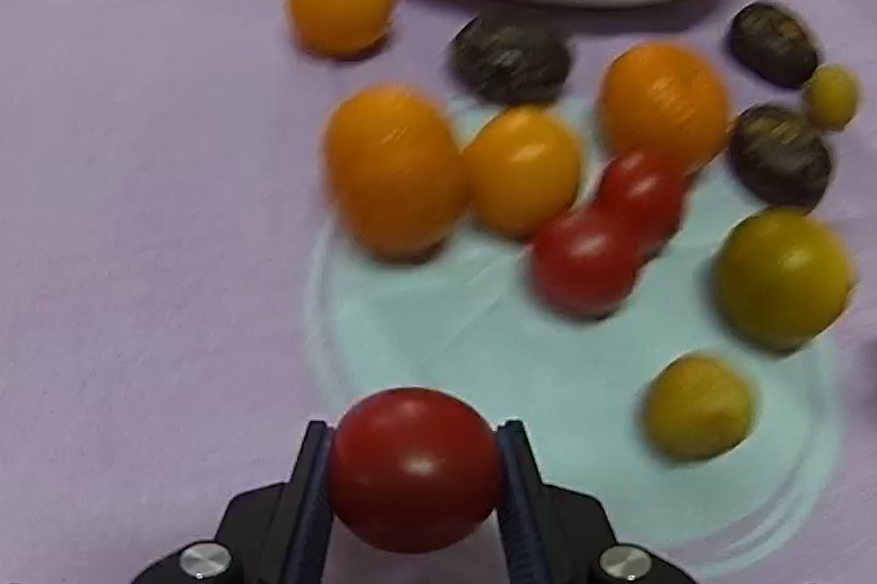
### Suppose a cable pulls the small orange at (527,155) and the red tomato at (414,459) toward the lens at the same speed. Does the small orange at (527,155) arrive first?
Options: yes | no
no

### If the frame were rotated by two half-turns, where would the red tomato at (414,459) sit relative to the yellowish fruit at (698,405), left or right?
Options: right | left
left

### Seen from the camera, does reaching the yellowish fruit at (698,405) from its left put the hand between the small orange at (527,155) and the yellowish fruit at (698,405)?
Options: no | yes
yes

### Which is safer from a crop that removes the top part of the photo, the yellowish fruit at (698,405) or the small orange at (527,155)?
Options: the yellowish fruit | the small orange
the yellowish fruit

